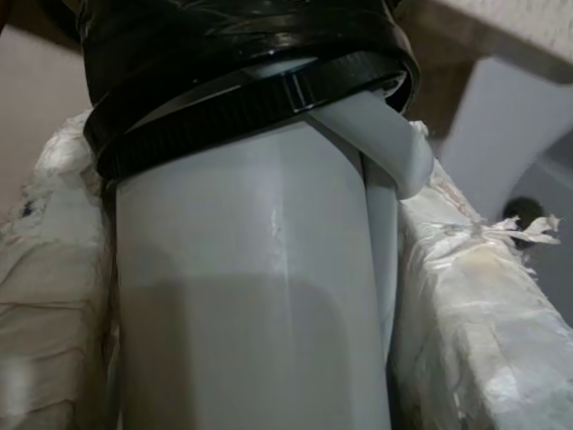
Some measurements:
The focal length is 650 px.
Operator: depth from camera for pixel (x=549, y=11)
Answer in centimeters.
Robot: 29.8 centimeters
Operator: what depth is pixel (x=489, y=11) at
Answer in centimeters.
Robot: 29.0 centimeters
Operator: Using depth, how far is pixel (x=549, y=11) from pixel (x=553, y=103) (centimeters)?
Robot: 28.8 centimeters
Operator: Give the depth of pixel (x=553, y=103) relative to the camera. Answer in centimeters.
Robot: 56.7 centimeters
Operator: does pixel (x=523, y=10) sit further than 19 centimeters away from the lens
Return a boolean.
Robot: True
